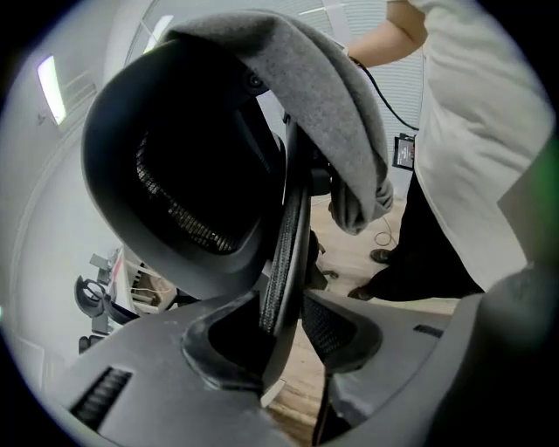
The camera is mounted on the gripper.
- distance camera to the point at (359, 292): 89.5 cm
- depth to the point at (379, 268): 99.2 cm
